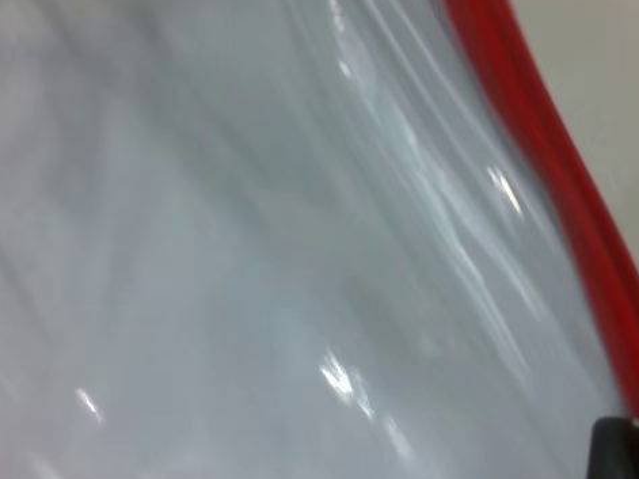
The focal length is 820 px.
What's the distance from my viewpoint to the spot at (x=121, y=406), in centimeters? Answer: 26.7 centimeters from the camera.
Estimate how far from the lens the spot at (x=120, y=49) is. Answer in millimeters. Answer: Close to 334 millimeters.
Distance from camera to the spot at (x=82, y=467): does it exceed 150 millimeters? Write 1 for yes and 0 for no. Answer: 1
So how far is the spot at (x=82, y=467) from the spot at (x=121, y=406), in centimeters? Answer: They're about 2.2 centimeters apart.
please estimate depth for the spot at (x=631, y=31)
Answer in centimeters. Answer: Somewhere near 26.1 centimeters.
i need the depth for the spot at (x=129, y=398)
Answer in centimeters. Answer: That's 26.7 centimeters.
